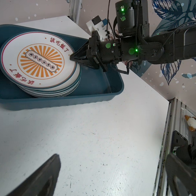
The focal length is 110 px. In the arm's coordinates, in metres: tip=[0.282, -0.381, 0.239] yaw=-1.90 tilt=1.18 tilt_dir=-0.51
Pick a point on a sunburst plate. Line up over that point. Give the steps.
Sunburst plate: pixel (39, 59)
Where the gripper would land: (73, 179)
Error right in the picture ≈ -0.155 m
Error up in the picture ≈ 0.253 m
Picture right, in the arm's axes = (cos(yaw), sin(yaw)) = (cos(-1.90), sin(-1.90)) = (-0.323, -0.946)
Picture up, in the arm's axes = (-sin(yaw), cos(yaw)) = (0.946, -0.323)
Move = error right · picture right + error up · picture up = -0.155 · (-0.323, -0.946) + 0.253 · (0.946, -0.323) = (0.289, 0.065) m
Target = tip + move = (0.282, -0.381) + (0.289, 0.065) = (0.571, -0.316) m
Length of the move = √(0.289² + 0.065²) = 0.296 m
Lined up before moving (within 0.02 m)? 0.296 ≥ 0.02, so no
